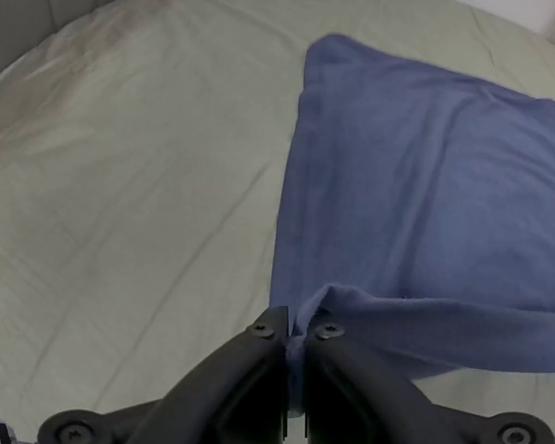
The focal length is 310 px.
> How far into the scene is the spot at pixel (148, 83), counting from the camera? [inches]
12.9 inches.
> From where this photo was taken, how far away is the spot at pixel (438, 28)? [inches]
20.3 inches.
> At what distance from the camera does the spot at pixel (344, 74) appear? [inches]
14.0 inches.
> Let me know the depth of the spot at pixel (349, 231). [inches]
9.1 inches.
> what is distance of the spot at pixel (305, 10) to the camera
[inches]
19.2 inches.
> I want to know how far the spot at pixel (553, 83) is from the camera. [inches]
17.6 inches.
